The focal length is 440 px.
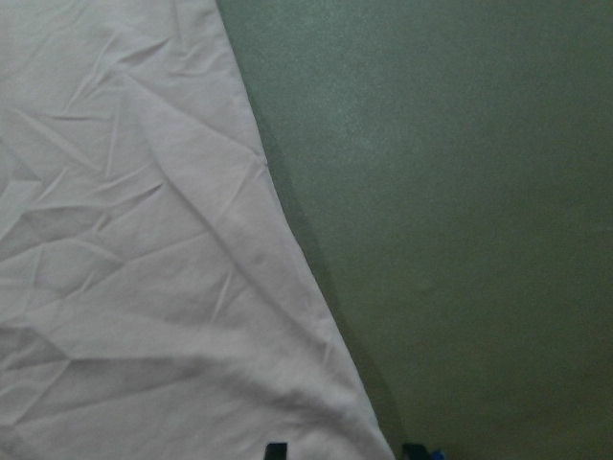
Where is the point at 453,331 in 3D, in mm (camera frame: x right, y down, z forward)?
(54, 38, 165)

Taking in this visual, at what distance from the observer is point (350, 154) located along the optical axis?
187 millimetres

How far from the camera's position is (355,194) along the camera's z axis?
18.2cm

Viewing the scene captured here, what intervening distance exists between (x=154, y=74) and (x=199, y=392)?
14.1 cm

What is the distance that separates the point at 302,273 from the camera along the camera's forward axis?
0.174m

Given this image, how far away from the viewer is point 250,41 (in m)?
0.206

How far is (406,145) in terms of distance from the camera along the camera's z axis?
0.611ft

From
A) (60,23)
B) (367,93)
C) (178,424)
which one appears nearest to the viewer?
(178,424)

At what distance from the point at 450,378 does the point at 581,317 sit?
0.054m

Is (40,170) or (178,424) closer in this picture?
(178,424)

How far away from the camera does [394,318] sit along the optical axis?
0.168 meters

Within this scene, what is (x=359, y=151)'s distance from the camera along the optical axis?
0.187m

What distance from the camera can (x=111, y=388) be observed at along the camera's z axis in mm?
169

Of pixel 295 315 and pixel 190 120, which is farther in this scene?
pixel 190 120

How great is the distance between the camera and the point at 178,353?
170mm

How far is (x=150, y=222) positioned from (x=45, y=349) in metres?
0.064

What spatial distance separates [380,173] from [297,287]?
0.191ft

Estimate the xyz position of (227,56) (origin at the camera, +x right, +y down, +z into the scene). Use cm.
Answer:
(-3.7, -8.0, 20.5)

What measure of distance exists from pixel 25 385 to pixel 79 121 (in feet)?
0.374

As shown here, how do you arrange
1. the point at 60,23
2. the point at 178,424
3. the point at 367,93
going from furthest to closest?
1. the point at 60,23
2. the point at 367,93
3. the point at 178,424

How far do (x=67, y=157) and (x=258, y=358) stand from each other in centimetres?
12.3

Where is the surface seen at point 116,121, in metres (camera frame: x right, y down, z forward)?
(-0.086, -0.048, 0.199)
